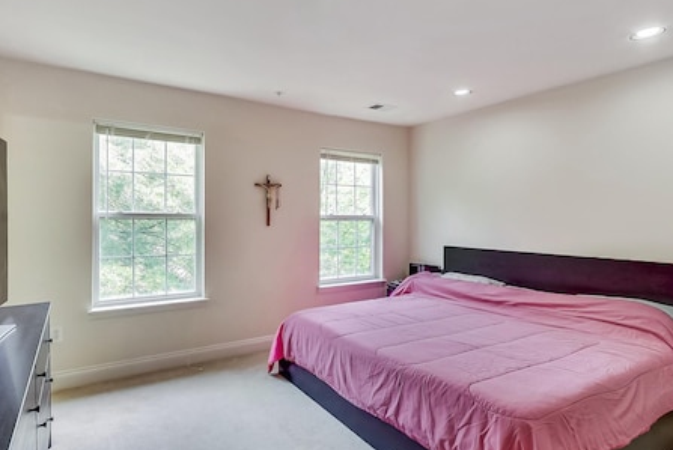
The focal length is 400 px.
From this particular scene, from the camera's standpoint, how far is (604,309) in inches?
117

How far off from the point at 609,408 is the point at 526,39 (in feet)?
6.98

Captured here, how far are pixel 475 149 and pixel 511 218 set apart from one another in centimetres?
82

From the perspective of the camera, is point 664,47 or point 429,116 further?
point 429,116

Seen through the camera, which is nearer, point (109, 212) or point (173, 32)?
point (173, 32)

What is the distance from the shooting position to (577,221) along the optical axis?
139 inches

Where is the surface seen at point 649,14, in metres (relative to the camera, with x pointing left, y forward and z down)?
(-1.70, 2.37, -1.16)

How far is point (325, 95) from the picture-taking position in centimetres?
369

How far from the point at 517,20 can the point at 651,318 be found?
2.04 meters

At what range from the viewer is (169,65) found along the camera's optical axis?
2876 millimetres

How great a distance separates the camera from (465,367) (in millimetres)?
2112

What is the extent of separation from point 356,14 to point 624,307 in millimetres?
2597

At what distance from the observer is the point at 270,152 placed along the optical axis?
3.93 metres

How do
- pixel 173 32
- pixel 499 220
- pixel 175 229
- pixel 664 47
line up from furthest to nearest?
pixel 499 220
pixel 175 229
pixel 664 47
pixel 173 32

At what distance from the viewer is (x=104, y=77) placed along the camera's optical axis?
305 centimetres

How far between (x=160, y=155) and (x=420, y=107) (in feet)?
8.50

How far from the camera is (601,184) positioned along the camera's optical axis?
3392 mm

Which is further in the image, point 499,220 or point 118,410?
point 499,220

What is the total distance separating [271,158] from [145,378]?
227cm

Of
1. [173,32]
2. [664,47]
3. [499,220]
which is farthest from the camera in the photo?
[499,220]

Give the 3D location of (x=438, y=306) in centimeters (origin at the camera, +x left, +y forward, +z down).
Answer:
(-85, 348, 69)

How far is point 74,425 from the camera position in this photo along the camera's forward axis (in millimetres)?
2393

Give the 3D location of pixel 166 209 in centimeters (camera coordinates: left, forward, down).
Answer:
(150, 338, -13)
